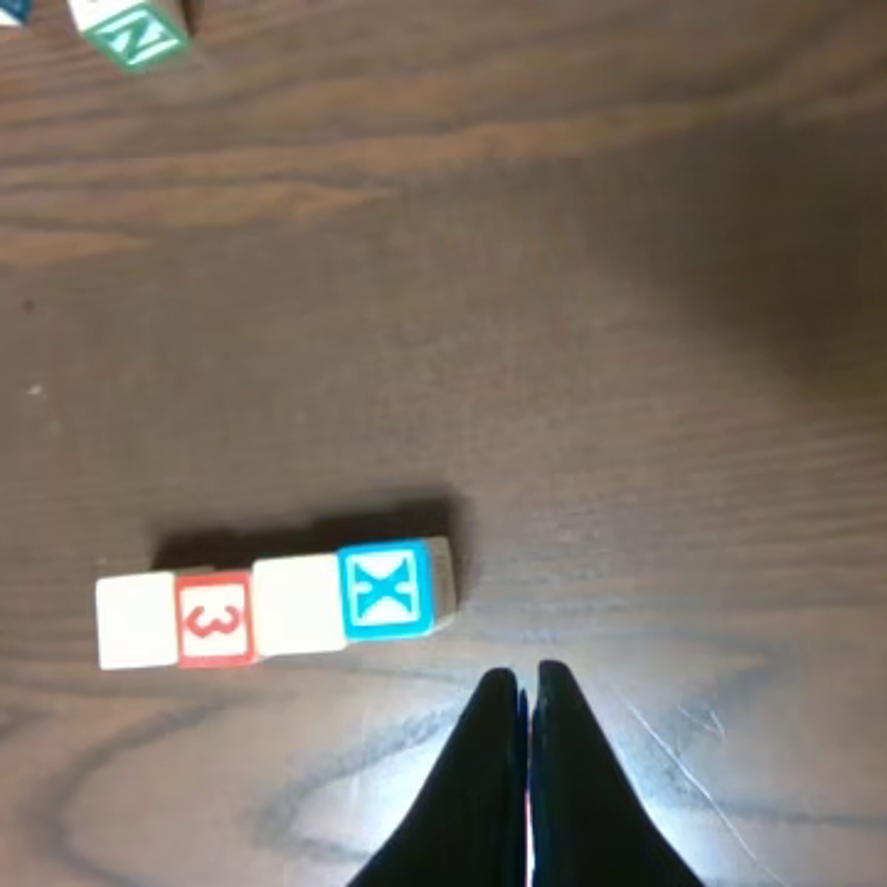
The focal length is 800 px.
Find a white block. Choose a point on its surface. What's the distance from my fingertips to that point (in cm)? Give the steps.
Where the fingertips would meet: at (510, 733), depth: about 9.5 cm
White block: at (139, 644), depth: about 27.0 cm
Ahead = object depth - fingertip depth = 27.0 - 9.5 = 17.5 cm
Right of the fingertips: about -12.6 cm
Down from the fingertips: about 3.4 cm
Total distance = sqrt(ahead^2 + right^2 + down^2) = sqrt(17.5^2 + (-12.6)^2 + 3.4^2) = 21.8 cm
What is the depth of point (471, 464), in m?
0.283
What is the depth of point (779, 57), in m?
0.273
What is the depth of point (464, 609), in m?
0.279
